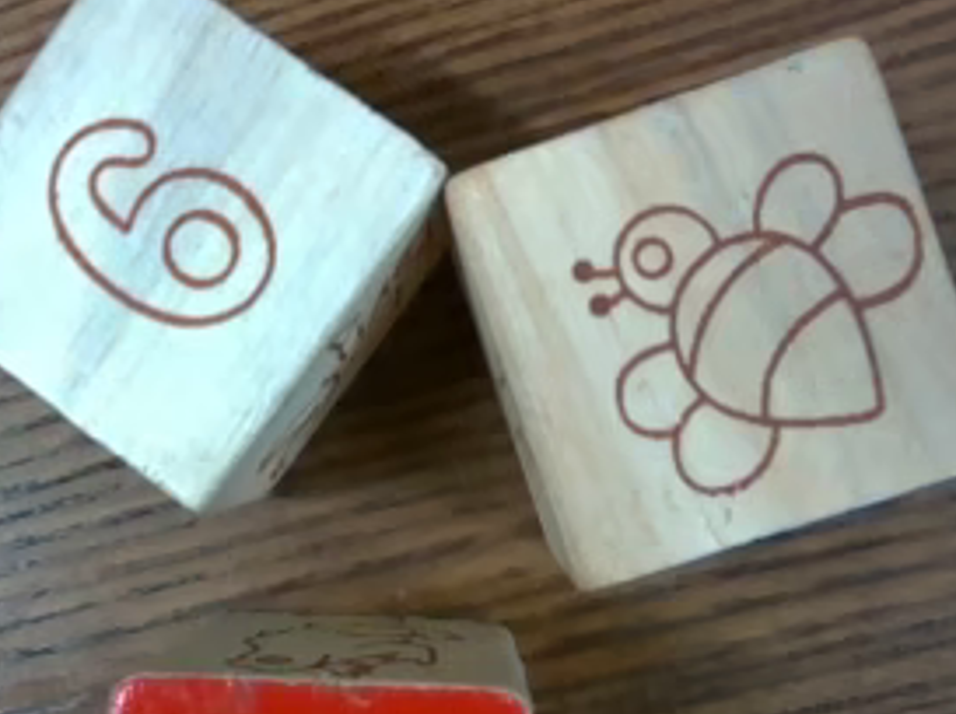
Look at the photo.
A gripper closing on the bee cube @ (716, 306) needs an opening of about 1.2 in.
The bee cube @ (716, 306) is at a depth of 3.0 in.
